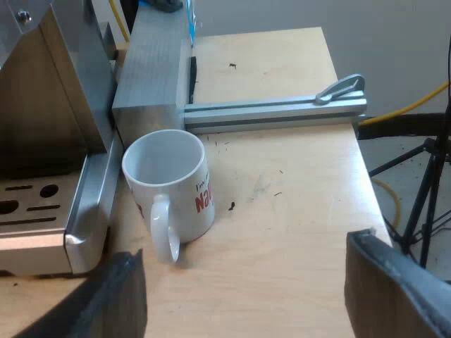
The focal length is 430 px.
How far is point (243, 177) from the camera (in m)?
0.524
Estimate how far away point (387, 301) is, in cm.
9.1
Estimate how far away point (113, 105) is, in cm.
51.0
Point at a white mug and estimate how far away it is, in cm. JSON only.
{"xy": [172, 190], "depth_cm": 40.1}
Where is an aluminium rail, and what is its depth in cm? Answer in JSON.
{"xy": [275, 110], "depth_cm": 56.1}
